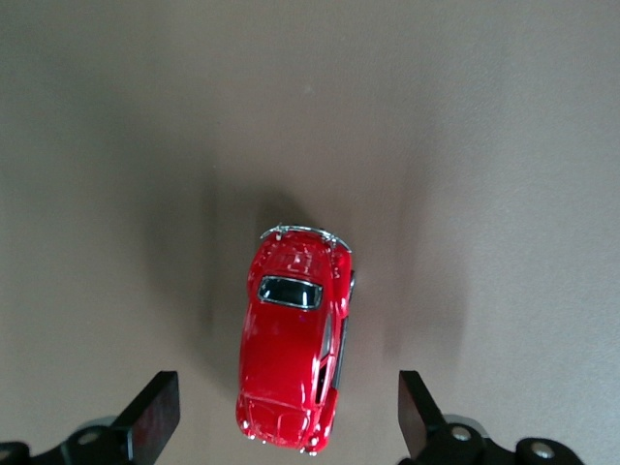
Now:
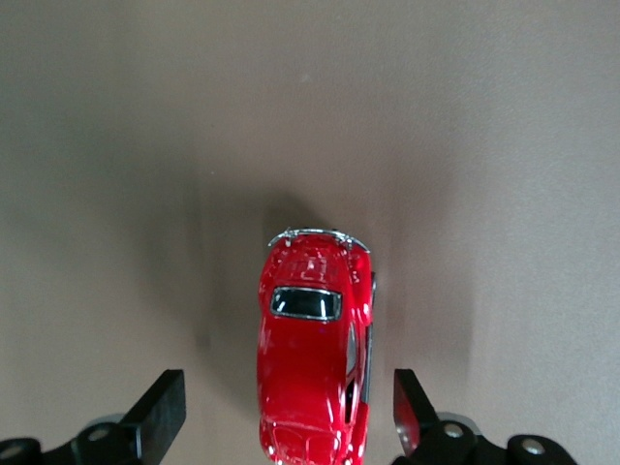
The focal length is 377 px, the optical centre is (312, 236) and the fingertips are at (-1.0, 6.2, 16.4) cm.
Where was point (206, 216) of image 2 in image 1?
[206, 207]
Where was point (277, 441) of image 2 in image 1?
[252, 417]
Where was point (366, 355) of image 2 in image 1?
[340, 344]
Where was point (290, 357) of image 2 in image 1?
[271, 340]
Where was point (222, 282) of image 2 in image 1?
[215, 269]
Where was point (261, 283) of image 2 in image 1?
[250, 271]
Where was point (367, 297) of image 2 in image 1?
[345, 292]
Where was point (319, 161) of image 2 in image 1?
[313, 165]
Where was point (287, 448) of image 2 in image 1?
[260, 425]
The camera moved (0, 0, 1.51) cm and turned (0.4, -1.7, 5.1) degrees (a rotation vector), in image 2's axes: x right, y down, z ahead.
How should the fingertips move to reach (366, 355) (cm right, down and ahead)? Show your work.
In image 1: (340, 344)
Lens distortion: small
Without the rotation = (340, 344) rotated by (-0.4, 1.7, -5.1) degrees = (361, 344)
Parallax in y = 344 - 355 = -11 px
Pixels from centre = 344 - 236 = 108 px
Depth = (focal length * move down - pixels from centre * move ahead) / parallax = (377 * 0 - 108 * 1.51) / (-11) = (0 - 163.08) / (-11) = -163.08 / (-11) = 14.8 cm
Right of the camera = (x - centre x) * depth / focal length = (366 - 312) * 14.8 / 377 = 2.1 cm
Down from the camera = (y - centre y) * depth / focal length = (355 - 236) * 14.8 / 377 = 4.7 cm
Offset = (right, down, depth) - fingertips = (2.1, 4.7, 14.8) - (-1.0, 6.2, 16.4) = (3.1, -1.5, -1.6) cm
Would closing now pinch that exact spot? maybe
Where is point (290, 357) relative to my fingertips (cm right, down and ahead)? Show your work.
In image 1: (271, 340)
Lens distortion: small
Without the rotation = (271, 340) rotated by (-0.4, 1.7, -5.1) degrees = (292, 345)
Parallax in y = 345 - 357 = -12 px
Pixels from centre = 345 - 236 = 109 px
Depth = (focal length * move down - pixels from centre * move ahead) / parallax = (377 * 0 - 109 * 1.51) / (-12) = (0 - 164.59) / (-12) = -164.59 / (-12) = 13.7 cm
Right of the camera = (x - centre x) * depth / focal length = (290 - 312) * 13.7 / 377 = -0.8 cm
Down from the camera = (y - centre y) * depth / focal length = (357 - 236) * 13.7 / 377 = 4.4 cm
Offset = (right, down, depth) - fingertips = (-0.8, 4.4, 13.7) - (-1.0, 6.2, 16.4) = (0.2, -1.8, -2.7) cm
Would closing now pinch that exact spot? no
